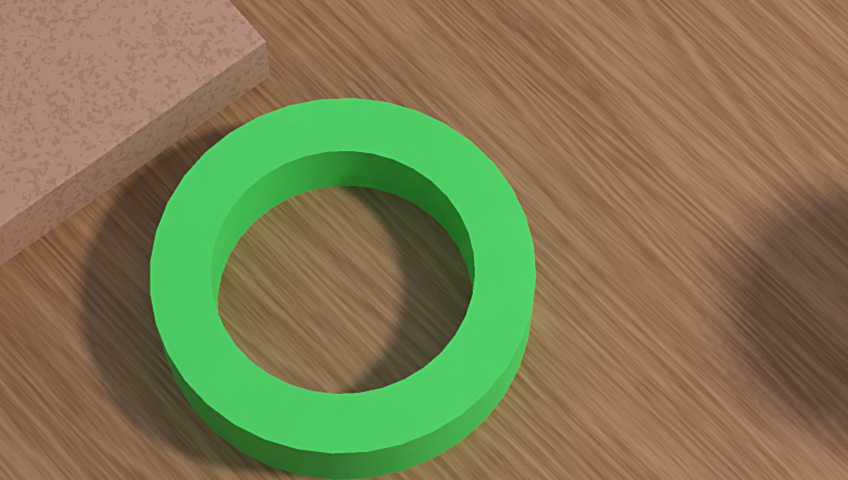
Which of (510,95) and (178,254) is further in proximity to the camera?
(510,95)

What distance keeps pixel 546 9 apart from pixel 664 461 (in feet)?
0.500

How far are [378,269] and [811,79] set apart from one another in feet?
0.489

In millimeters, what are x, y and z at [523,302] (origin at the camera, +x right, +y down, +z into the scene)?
(28, 18, 626)

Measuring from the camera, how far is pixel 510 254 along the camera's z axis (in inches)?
24.89

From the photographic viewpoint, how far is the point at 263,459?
628mm

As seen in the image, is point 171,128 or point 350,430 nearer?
point 350,430

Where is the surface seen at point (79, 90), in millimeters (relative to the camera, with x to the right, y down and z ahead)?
(-103, -45, 654)

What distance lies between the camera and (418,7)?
0.693m

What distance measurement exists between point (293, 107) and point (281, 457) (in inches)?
4.15

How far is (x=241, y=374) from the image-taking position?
617mm

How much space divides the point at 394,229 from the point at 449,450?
0.235ft

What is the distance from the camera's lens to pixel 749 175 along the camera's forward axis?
67.0cm

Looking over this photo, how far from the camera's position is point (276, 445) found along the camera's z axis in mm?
611

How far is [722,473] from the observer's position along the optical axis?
0.631 metres

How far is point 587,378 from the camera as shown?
64.3 centimetres

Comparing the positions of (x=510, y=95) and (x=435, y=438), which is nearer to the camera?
(x=435, y=438)

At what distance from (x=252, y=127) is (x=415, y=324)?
0.076 m

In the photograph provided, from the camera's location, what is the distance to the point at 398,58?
68.5 centimetres

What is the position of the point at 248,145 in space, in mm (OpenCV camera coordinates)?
(-52, -28, 646)
